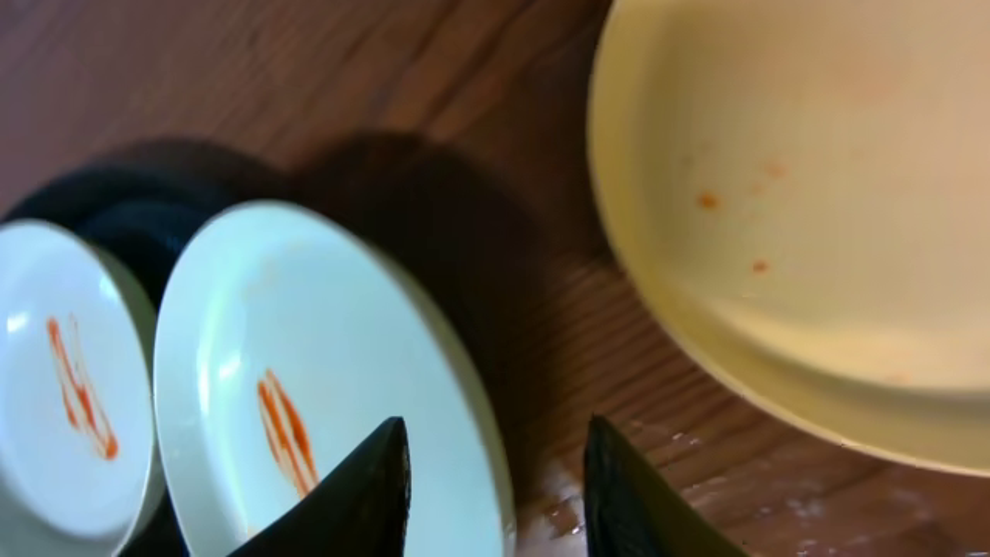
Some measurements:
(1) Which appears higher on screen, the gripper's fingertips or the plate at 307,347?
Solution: the plate at 307,347
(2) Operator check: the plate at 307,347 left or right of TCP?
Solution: left
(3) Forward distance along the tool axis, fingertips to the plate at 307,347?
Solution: 4.0 in
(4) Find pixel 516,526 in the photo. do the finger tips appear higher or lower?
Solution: higher
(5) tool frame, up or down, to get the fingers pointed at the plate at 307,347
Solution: down
